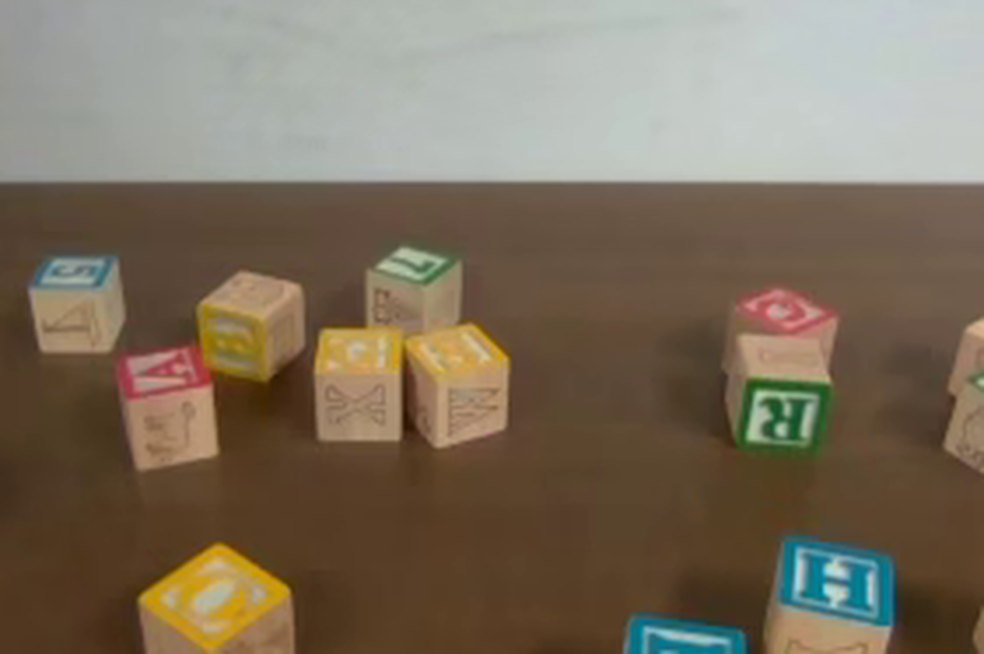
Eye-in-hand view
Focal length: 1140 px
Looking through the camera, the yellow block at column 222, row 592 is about 12.1 in away.
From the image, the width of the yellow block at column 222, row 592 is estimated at 1.1 in.
